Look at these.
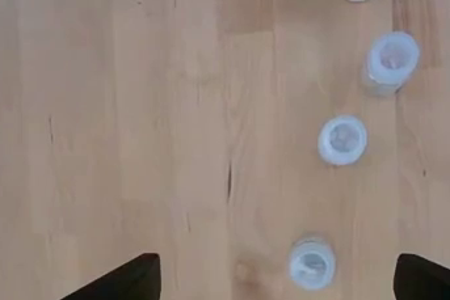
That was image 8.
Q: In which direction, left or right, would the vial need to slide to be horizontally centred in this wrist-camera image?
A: left
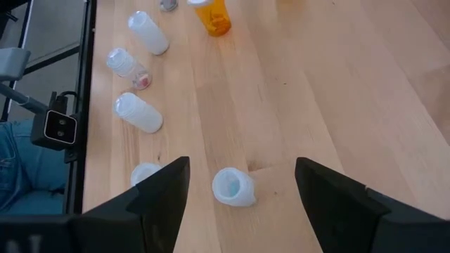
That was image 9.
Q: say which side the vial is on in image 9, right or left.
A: left
